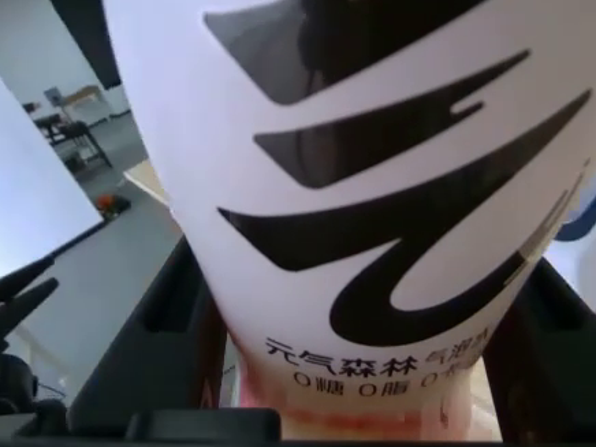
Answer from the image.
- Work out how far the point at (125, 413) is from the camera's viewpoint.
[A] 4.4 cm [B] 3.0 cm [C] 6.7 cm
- C
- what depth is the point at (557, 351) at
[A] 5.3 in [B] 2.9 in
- B
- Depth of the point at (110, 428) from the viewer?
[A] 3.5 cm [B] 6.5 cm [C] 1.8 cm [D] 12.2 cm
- B
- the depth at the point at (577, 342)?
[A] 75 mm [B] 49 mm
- A
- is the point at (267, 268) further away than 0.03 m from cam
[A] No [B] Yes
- B
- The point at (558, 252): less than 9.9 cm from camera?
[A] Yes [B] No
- B
